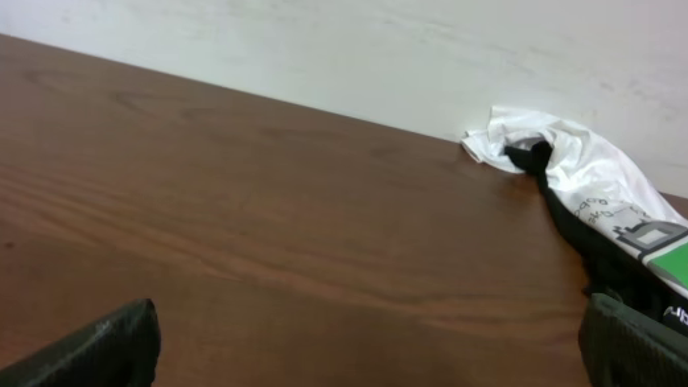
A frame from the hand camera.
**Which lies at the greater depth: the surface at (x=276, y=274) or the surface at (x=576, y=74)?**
That's the surface at (x=576, y=74).

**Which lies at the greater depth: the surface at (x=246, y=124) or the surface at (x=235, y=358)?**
That's the surface at (x=246, y=124).

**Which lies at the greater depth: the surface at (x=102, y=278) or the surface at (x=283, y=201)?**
That's the surface at (x=283, y=201).

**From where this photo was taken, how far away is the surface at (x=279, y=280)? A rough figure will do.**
Around 0.33 metres.

